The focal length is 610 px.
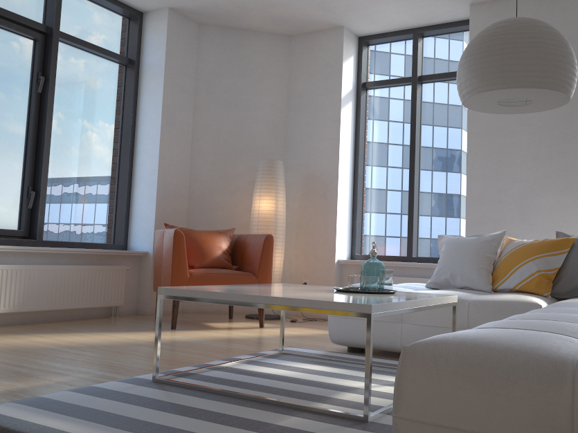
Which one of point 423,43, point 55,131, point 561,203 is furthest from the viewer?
point 423,43

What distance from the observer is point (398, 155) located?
6.34 m

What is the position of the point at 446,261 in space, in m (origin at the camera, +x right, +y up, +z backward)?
(1.12, -0.32, -4.32)

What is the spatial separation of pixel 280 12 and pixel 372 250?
3.56 meters

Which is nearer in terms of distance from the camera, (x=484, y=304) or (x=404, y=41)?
(x=484, y=304)

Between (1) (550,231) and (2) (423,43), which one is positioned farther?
(2) (423,43)

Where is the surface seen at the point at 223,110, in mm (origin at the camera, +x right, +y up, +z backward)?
(-686, 1111, -6411)

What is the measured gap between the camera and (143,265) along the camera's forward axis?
592 centimetres

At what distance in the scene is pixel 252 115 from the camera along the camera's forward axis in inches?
255

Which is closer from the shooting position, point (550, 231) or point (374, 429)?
point (374, 429)

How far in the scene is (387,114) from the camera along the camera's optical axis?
21.1 feet

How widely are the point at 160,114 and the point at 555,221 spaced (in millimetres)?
3729

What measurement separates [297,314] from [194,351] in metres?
2.52

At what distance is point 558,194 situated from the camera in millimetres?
5049

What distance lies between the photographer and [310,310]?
2.45m

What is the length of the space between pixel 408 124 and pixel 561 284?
283 centimetres

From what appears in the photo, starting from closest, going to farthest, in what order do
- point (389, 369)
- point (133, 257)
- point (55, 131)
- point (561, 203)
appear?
point (389, 369)
point (561, 203)
point (55, 131)
point (133, 257)

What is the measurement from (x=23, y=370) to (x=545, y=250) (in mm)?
3172

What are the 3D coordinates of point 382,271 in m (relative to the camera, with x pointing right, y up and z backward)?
(0.48, -0.28, -3.13)

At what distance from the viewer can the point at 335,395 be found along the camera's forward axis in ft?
8.91

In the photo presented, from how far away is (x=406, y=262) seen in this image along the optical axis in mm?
5780

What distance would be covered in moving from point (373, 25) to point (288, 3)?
3.24 ft

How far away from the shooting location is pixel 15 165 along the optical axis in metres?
5.17
